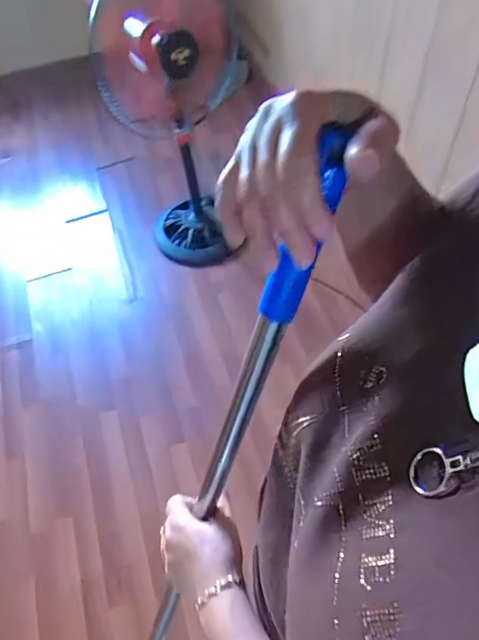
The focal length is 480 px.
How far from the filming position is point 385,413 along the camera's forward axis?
26.8 cm

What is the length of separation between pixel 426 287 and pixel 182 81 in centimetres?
127.2

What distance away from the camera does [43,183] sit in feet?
7.54

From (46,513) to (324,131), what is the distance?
132.4 centimetres

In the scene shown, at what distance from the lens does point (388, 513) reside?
0.808ft

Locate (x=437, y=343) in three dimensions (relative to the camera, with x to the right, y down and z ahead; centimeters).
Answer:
(10.5, 1.4, 26.9)

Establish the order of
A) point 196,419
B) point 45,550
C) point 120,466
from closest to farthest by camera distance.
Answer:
point 45,550 → point 120,466 → point 196,419

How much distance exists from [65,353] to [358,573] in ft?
5.46

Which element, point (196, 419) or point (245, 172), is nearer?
point (245, 172)

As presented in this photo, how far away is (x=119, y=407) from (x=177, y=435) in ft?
0.69

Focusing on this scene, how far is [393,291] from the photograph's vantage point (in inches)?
12.14

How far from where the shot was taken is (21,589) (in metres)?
1.15

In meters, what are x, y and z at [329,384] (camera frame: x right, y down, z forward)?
(0.057, 0.043, 0.314)

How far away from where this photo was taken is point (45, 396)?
1.67m

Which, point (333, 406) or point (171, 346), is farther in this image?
point (171, 346)

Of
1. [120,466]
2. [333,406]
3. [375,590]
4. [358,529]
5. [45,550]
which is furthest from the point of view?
[120,466]

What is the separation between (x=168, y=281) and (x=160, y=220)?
277 millimetres

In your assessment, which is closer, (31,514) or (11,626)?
(11,626)

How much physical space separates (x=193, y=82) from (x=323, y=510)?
1.41 metres

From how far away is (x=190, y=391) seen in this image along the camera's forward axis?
1592 millimetres

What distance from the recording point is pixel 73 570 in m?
1.22

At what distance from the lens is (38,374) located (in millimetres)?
1663

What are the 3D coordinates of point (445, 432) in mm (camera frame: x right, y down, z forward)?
(104, 59, 251)
